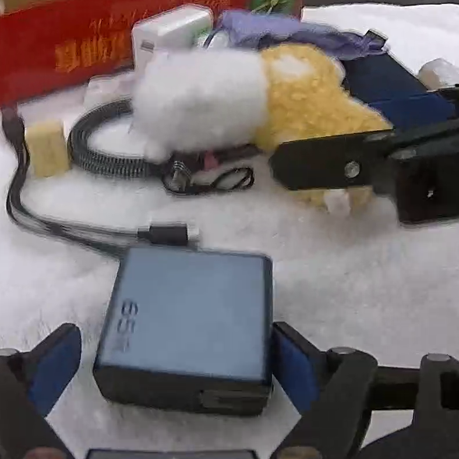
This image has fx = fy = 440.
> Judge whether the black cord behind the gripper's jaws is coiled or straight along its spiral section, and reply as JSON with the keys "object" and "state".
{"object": "black spiral cord", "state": "coiled"}
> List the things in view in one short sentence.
In view are a dark boxy charger between gripper jaws, black cables, a coiled cord, a small yellowish block, a white and yellow plush, a white box, a bluish-purple cloth and a red box with yellow writing.
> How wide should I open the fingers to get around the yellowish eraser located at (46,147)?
Width-wise, the yellowish eraser located at (46,147) comes in at 2.2cm.
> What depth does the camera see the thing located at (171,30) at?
The thing located at (171,30) has a depth from the camera of 27.0cm.
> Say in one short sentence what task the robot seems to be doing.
The gripper seems to be picking up or putting down a dark boxy charger on a white surface.
